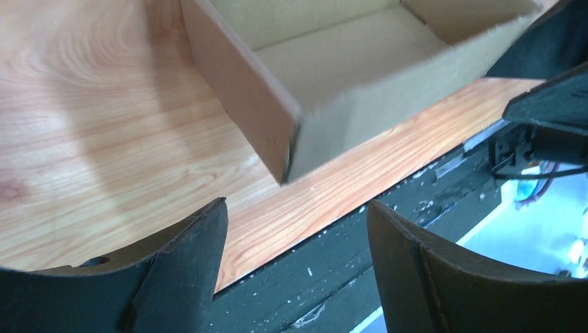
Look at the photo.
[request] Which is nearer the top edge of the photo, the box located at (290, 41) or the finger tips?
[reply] The box located at (290, 41) is closer to the top edge than the finger tips.
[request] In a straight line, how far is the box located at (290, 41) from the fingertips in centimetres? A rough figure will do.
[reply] 11 cm, roughly.
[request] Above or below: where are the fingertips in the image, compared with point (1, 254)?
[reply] The fingertips appear above point (1, 254) in the image.
